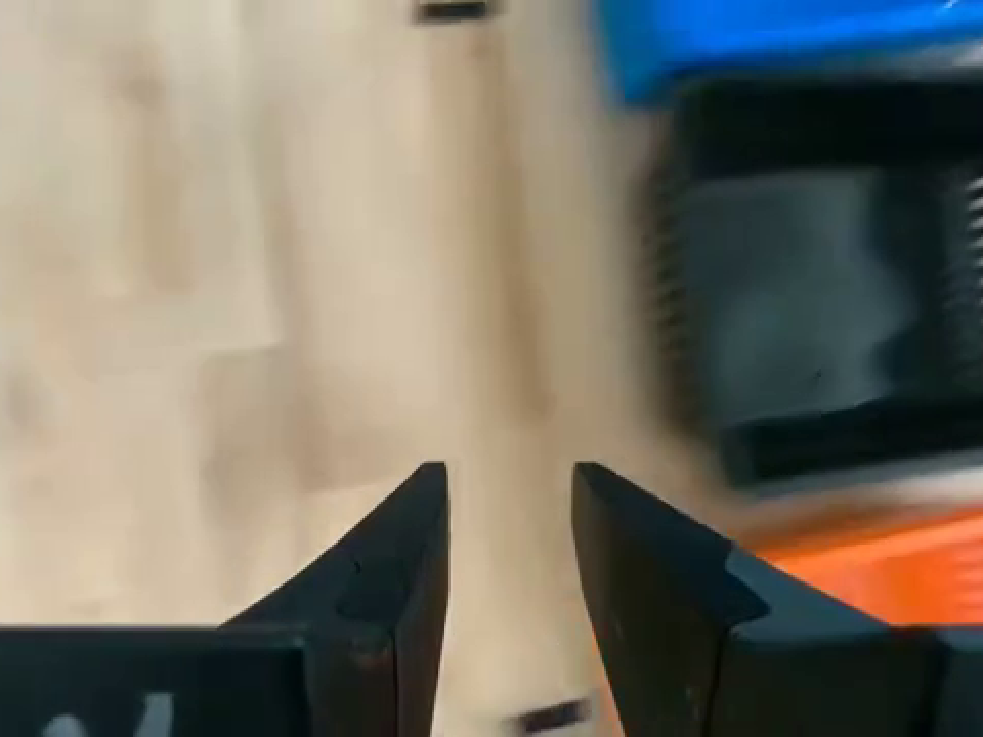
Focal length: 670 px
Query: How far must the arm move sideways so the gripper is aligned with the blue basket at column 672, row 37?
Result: 4.6 cm to the right
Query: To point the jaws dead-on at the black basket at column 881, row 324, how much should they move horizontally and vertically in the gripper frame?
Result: 23.7 cm to the right; 5.2 cm down
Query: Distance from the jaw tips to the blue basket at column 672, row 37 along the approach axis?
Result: Approximately 9.6 cm
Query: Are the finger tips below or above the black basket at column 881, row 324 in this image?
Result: Below
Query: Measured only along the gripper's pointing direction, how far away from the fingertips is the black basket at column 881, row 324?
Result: Approximately 27.4 cm
